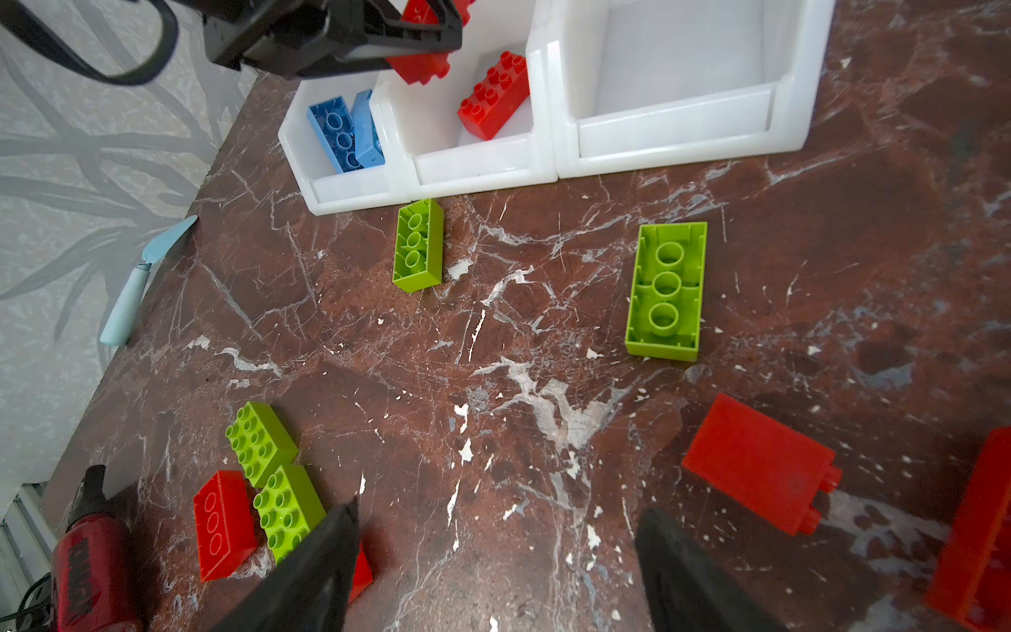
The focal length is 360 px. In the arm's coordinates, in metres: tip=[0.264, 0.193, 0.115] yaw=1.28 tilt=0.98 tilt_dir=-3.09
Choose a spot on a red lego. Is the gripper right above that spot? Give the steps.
Red lego: pixel (760, 462)
Going straight down, the gripper lands at: (582, 507)
Error right in the picture: about 0.075 m
Error up in the picture: about 0.016 m
Picture right, in the arm's axes = (cos(yaw), sin(yaw)) = (cos(1.28), sin(1.28)) = (0.287, 0.958)
Picture up, in the arm's axes = (-sin(yaw), cos(yaw)) = (-0.958, 0.287)
Move = error right * picture right + error up * picture up = 0.075 * (0.287, 0.958) + 0.016 * (-0.958, 0.287) = (0.006, 0.076) m
Target = tip + move = (0.264, 0.193) + (0.006, 0.076) = (0.270, 0.269) m
Distance to move = sqrt(0.006^2 + 0.076^2) = 0.076 m
Lined up (within 0.02 m)? 0.076 >= 0.02, so no
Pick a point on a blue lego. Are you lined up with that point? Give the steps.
Blue lego: pixel (366, 141)
Going straight down, the gripper lands at: (582, 507)
Error right in the picture: about -0.138 m
Error up in the picture: about 0.257 m
Picture right, in the arm's axes = (cos(yaw), sin(yaw)) = (cos(1.28), sin(1.28)) = (0.287, 0.958)
Picture up, in the arm's axes = (-sin(yaw), cos(yaw)) = (-0.958, 0.287)
Move = error right * picture right + error up * picture up = -0.138 * (0.287, 0.958) + 0.257 * (-0.958, 0.287) = (-0.286, -0.058) m
Target = tip + move = (0.264, 0.193) + (-0.286, -0.058) = (-0.022, 0.135) m
Distance to move = sqrt((-0.286)^2 + (-0.058)^2) = 0.292 m
Lined up (within 0.02 m)? 0.292 >= 0.02, so no
